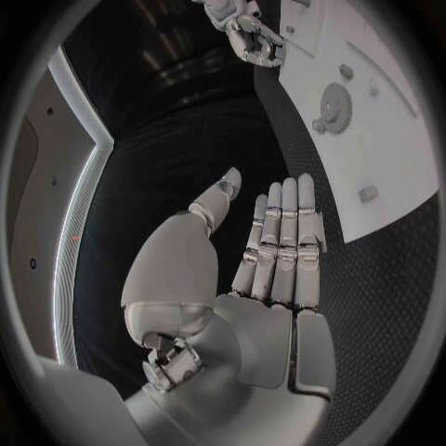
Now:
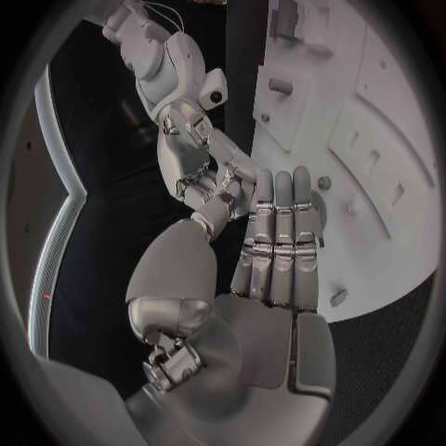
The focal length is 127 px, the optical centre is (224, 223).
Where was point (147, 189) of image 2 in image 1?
[173, 128]
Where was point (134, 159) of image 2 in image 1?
[159, 102]
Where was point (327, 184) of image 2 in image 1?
[349, 73]
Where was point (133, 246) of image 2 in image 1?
[159, 180]
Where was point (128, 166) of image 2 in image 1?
[154, 110]
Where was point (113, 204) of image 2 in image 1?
[140, 146]
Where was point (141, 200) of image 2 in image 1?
[168, 138]
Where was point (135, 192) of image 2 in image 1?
[161, 133]
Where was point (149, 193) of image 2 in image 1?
[175, 132]
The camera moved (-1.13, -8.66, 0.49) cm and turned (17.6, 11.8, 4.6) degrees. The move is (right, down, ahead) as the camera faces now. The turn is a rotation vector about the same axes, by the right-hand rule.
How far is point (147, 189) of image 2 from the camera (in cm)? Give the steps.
Same point in image 1: (173, 128)
Lens distortion: too large to triangulate
Depth ≈ 105.2 cm
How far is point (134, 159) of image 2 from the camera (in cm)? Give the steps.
Same point in image 1: (159, 102)
Lens distortion: too large to triangulate
Depth ≈ 109.0 cm
